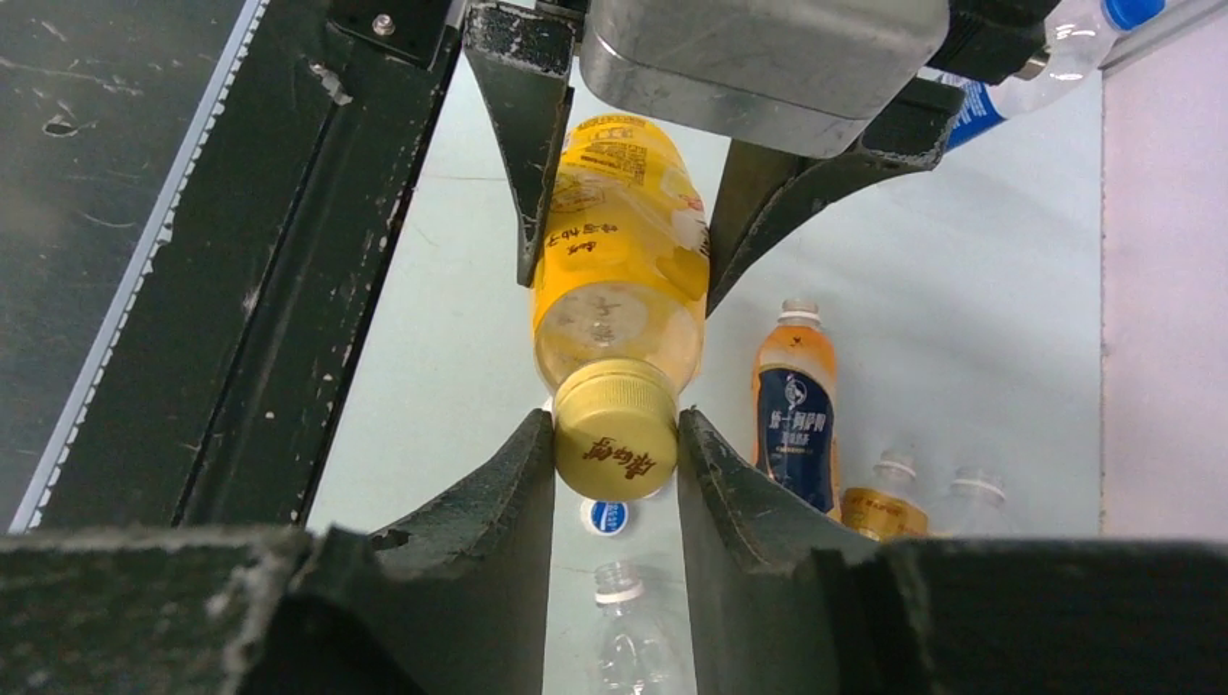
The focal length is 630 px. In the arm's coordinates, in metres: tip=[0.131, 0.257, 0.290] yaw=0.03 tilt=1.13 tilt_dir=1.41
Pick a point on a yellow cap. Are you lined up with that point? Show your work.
Yellow cap: at (616, 406)
Where the gripper would land if it went straight down: (616, 423)
Gap right in the image ≈ -0.005 m
Gap up in the image ≈ 0.002 m
Image right, in the arm's axes = (cos(yaw), sin(yaw)) = (cos(0.03), sin(0.03)) = (1.000, 0.030)
Image up, in the arm's axes = (-sin(yaw), cos(yaw)) = (-0.030, 1.000)
Move = gap right × image right + gap up × image up = -0.005 × (1.000, 0.030) + 0.002 × (-0.030, 1.000) = (-0.005, 0.002) m
New position = tip + move = (0.131, 0.257) + (-0.005, 0.002) = (0.126, 0.259) m
Distance to move = √((-0.005)² + 0.002²) = 0.005 m
Lined up (within 0.02 m)? 0.005 < 0.02, so yes
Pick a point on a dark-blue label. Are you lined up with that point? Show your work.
Dark-blue label: at (795, 404)
Where the gripper would land if it went straight down: (616, 423)
Gap right in the image ≈ 0.220 m
Gap up in the image ≈ 0.038 m
Image right, in the arm's axes = (cos(yaw), sin(yaw)) = (cos(0.03), sin(0.03)) = (1.000, 0.030)
Image up, in the arm's axes = (-sin(yaw), cos(yaw)) = (-0.030, 1.000)
Move = gap right × image right + gap up × image up = 0.220 × (1.000, 0.030) + 0.038 × (-0.030, 1.000) = (0.219, 0.045) m
New position = tip + move = (0.131, 0.257) + (0.219, 0.045) = (0.350, 0.302) m
Distance to move = √(0.219² + 0.045²) = 0.224 m
Lined up (within 0.02 m)? 0.224 ≥ 0.02, so no
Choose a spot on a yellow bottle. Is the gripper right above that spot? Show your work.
Yellow bottle: at (620, 278)
Where the gripper would land if it went straight down: (616, 423)
Gap right in the image ≈ 0.007 m
Gap up in the image ≈ 0.042 m
Image right, in the arm's axes = (cos(yaw), sin(yaw)) = (cos(0.03), sin(0.03)) = (1.000, 0.030)
Image up, in the arm's axes = (-sin(yaw), cos(yaw)) = (-0.030, 1.000)
Move = gap right × image right + gap up × image up = 0.007 × (1.000, 0.030) + 0.042 × (-0.030, 1.000) = (0.006, 0.042) m
New position = tip + move = (0.131, 0.257) + (0.006, 0.042) = (0.137, 0.299) m
Distance to move = √(0.006² + 0.042²) = 0.042 m
Lined up (within 0.02 m)? 0.042 ≥ 0.02, so no
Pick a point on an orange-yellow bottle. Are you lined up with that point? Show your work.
Orange-yellow bottle: at (795, 362)
Where the gripper would land if it went straight down: (616, 423)
Gap right in the image ≈ 0.221 m
Gap up in the image ≈ 0.068 m
Image right, in the arm's axes = (cos(yaw), sin(yaw)) = (cos(0.03), sin(0.03)) = (1.000, 0.030)
Image up, in the arm's axes = (-sin(yaw), cos(yaw)) = (-0.030, 1.000)
Move = gap right × image right + gap up × image up = 0.221 × (1.000, 0.030) + 0.068 × (-0.030, 1.000) = (0.219, 0.075) m
New position = tip + move = (0.131, 0.257) + (0.219, 0.075) = (0.350, 0.332) m
Distance to move = √(0.219² + 0.075²) = 0.231 m
Lined up (within 0.02 m)? 0.231 ≥ 0.02, so no
